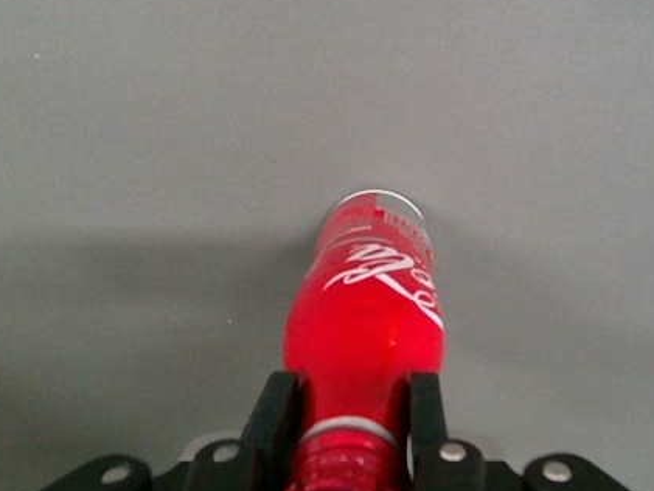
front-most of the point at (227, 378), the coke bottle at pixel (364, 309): the coke bottle at pixel (364, 309)
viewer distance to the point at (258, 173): 287 millimetres
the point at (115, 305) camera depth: 313 millimetres
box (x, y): not in this picture
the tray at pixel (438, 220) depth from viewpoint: tray not found
